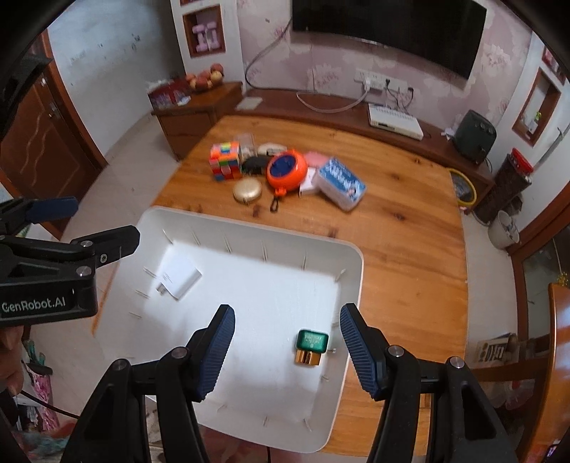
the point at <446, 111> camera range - 92.0cm
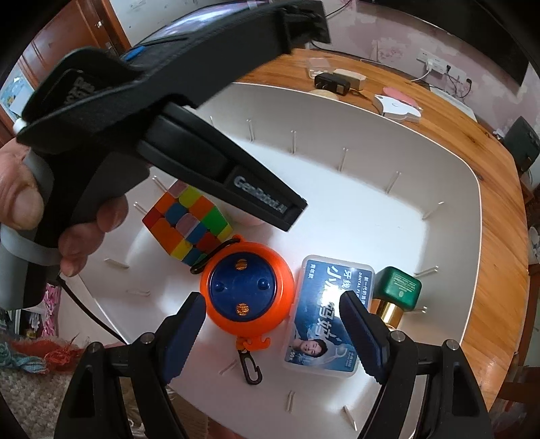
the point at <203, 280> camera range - 15.4cm
